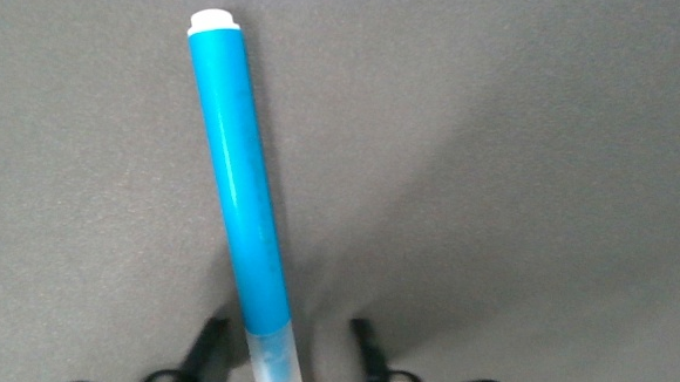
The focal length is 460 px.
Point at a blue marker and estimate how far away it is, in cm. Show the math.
Position in the image: (215, 35)
Edges: (225, 224), (272, 216)
Size in pixels = √((272 - 225)² + (224 - 216)²) = 48 px
Actual size ≈ 1.4 cm
Depth = focal length × actual size / size in pixels = 460 × 1.4 / 48 = 13.4 cm
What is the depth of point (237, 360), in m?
0.16
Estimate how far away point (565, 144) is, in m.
0.14
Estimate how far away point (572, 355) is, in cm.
15.3
